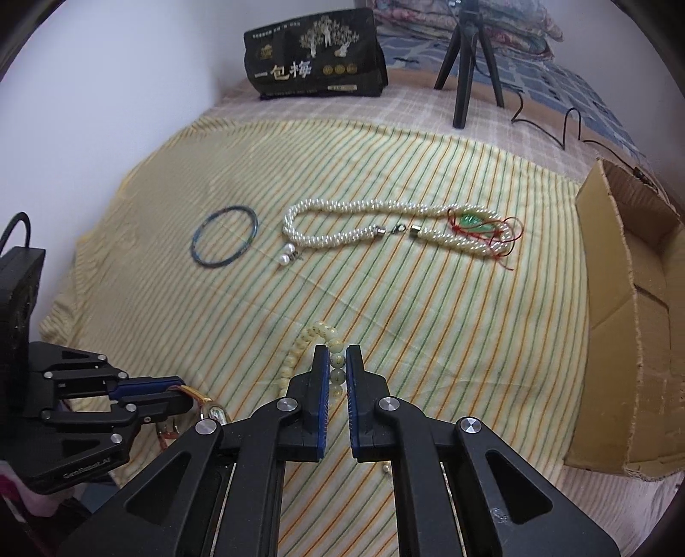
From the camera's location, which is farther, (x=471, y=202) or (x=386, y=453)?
(x=471, y=202)

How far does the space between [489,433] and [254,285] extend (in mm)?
181

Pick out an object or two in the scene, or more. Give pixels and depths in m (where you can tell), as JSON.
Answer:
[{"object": "watch", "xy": [212, 411], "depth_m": 0.153}, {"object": "cardboard box", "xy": [634, 326]}, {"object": "green charm", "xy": [471, 221], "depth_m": 0.189}, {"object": "bangle", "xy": [225, 236]}, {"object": "bead bracelet", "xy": [319, 339]}, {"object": "pearl necklace", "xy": [398, 227]}]

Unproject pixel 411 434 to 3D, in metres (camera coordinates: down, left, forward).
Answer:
(0.042, -0.021, 0.063)

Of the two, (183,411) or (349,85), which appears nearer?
(183,411)

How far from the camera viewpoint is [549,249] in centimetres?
16.5

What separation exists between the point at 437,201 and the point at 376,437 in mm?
196

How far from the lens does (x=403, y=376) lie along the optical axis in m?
0.149

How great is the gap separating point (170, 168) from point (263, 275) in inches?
11.33

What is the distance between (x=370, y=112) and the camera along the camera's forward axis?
29.6 cm

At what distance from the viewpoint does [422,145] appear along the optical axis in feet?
0.799

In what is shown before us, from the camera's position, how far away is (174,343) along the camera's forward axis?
187mm

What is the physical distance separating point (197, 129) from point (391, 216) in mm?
400

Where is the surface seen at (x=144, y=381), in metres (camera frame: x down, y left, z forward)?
(0.066, 0.133, 0.137)

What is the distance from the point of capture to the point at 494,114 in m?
0.271

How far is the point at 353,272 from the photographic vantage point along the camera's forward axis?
7.35 inches

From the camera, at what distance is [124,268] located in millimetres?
242
